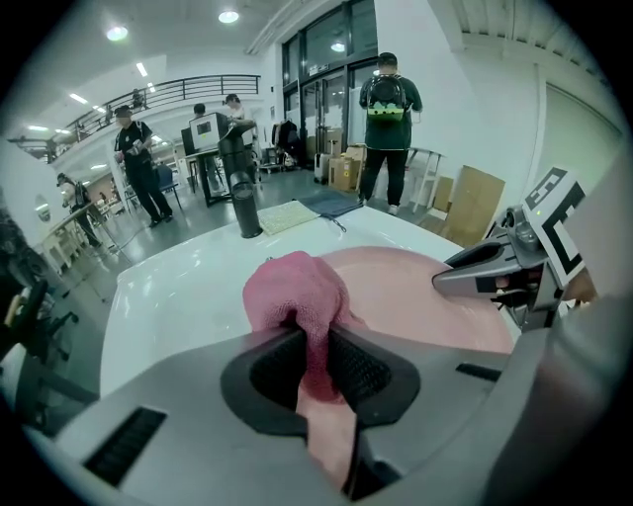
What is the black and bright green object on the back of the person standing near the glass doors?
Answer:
It is a backpack.
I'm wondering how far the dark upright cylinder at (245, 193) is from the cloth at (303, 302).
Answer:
approx. 0.147 m
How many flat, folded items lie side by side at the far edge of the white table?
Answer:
Two items.
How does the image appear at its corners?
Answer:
The corners are darkened by the strong vignetting of a wide-angle lens.
